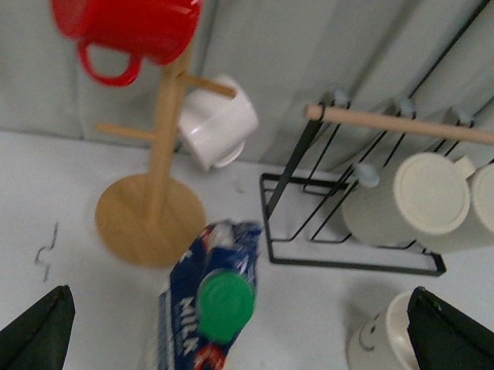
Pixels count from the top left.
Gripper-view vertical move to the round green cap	Down.
